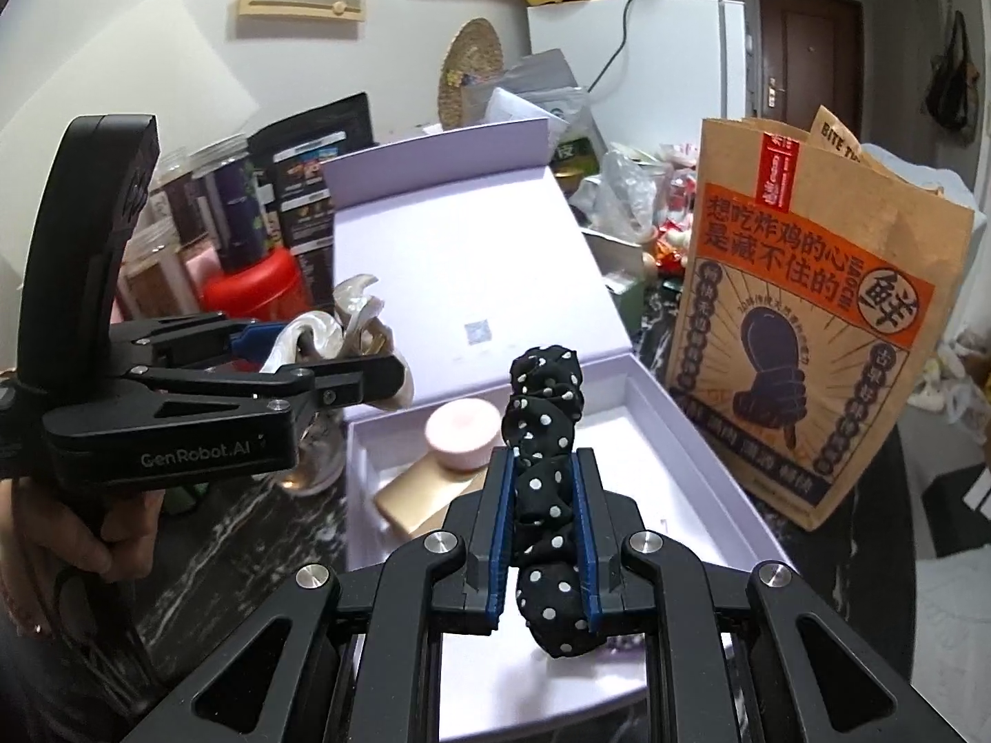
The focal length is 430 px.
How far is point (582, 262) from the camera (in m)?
0.355
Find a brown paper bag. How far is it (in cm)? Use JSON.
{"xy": [814, 347], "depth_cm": 19.7}
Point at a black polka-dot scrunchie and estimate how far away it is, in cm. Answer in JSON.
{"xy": [544, 427], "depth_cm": 12.0}
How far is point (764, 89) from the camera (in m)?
2.635
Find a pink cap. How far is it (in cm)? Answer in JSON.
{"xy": [457, 435], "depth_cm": 26.0}
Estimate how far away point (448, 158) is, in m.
0.372
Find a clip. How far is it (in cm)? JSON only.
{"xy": [325, 347], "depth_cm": 15.9}
